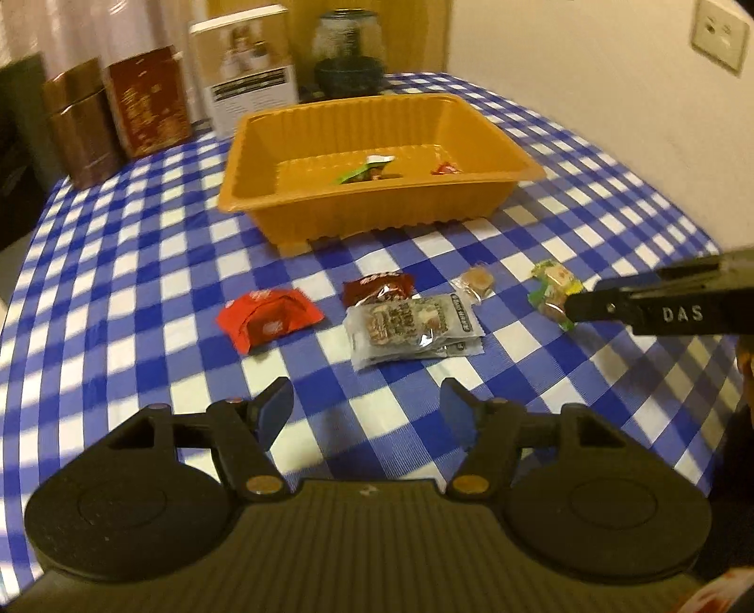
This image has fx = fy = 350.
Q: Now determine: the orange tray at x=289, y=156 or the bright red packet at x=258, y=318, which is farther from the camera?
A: the orange tray
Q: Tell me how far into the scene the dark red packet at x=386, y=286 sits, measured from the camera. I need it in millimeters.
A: 256 mm
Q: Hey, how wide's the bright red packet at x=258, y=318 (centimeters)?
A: 3.5 cm
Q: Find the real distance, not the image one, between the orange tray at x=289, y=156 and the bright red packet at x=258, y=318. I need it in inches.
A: 10.2 in
